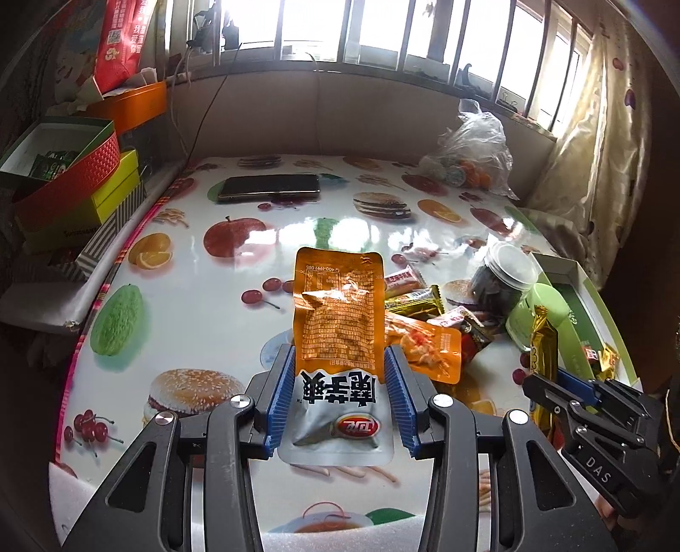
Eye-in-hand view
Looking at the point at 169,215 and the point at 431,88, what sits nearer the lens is the point at 169,215.
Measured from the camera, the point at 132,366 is 0.17 m away.
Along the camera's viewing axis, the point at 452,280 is 0.30 m out.
